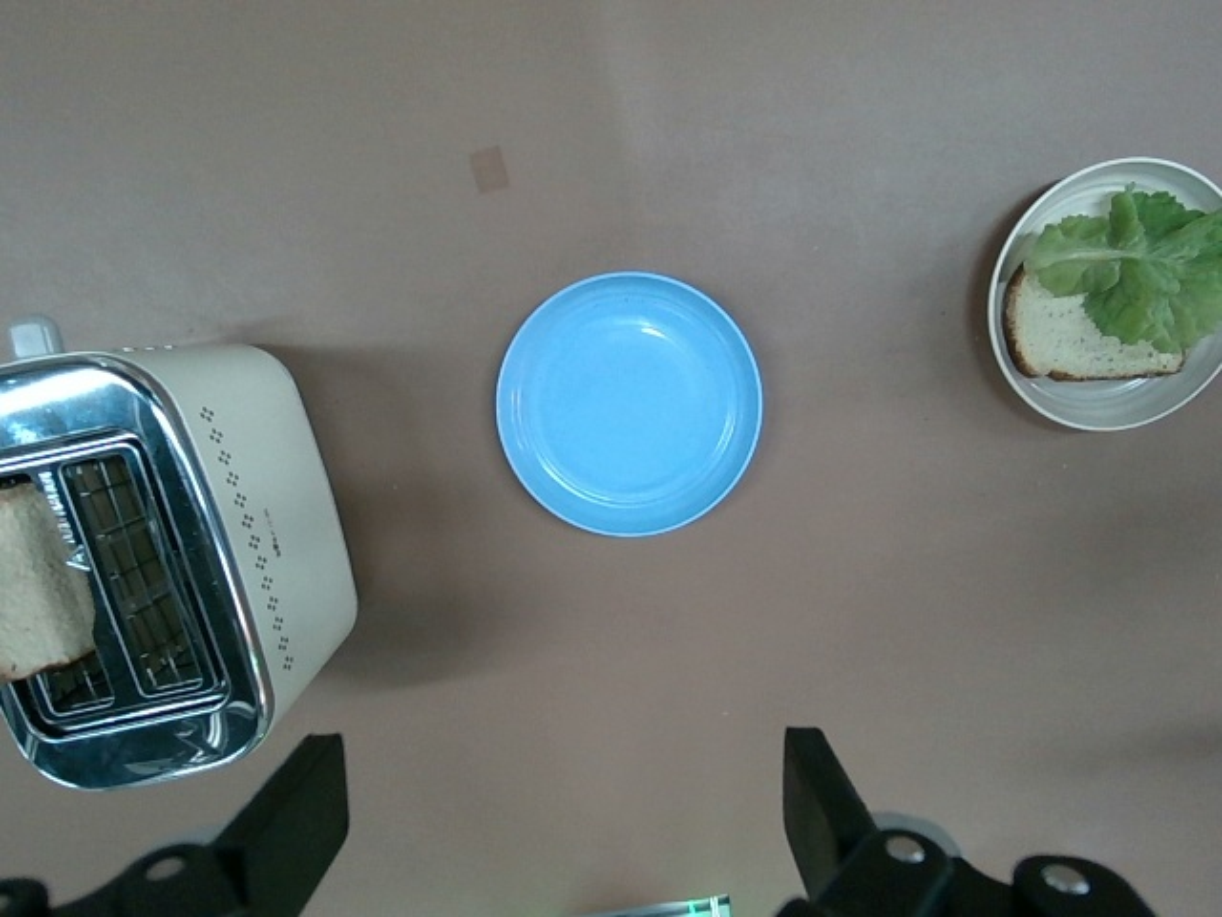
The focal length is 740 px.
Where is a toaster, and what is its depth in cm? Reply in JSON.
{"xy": [172, 459], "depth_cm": 39.3}
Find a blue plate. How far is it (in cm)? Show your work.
Position in the image: (631, 396)
Edge pixels: (497, 405), (760, 405)
Apparent span = 760 − 497 = 263 px
True span ≈ 19.8 cm
Distance from the camera = focal length × true span ÷ apparent span = 740 × 19.8 ÷ 263 = 55.7 cm
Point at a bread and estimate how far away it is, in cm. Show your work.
Position in the image: (44, 593)
Edge pixels: (47, 503), (47, 667)
Apparent span = 667 − 503 = 164 px
True span ≈ 9.0 cm
Distance from the camera = focal length × true span ÷ apparent span = 740 × 9.0 ÷ 164 = 40.6 cm
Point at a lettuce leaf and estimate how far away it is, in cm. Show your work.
Position in the image: (1142, 262)
Edge pixels: (1114, 334), (1146, 194)
Apparent span = √((1146 − 1114)² + (334 − 194)²) = 144 px
True span ≈ 10.2 cm
Distance from the camera = focal length × true span ÷ apparent span = 740 × 10.2 ÷ 144 = 52.4 cm
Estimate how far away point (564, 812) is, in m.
0.645
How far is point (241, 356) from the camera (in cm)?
50.3
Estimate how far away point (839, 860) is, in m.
0.113
